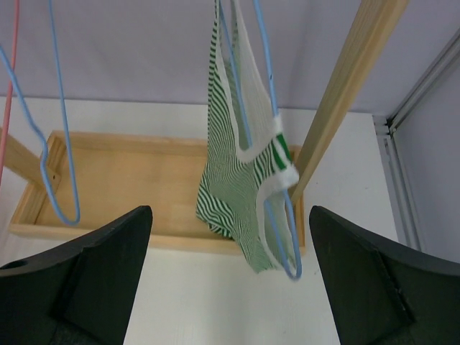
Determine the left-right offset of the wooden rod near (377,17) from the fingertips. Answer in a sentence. The lateral offset of the wooden rod near (377,17) from the gripper fingertips is 114 mm right.
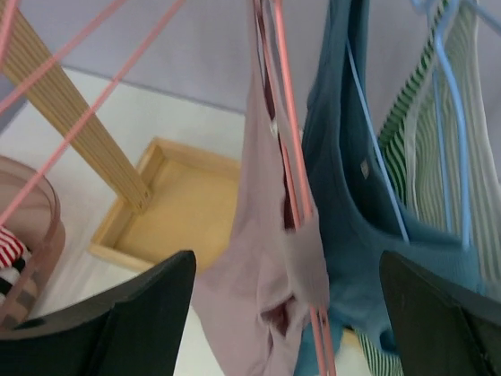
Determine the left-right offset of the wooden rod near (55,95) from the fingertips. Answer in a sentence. The lateral offset of the wooden rod near (55,95) from the gripper fingertips is 252 mm left.
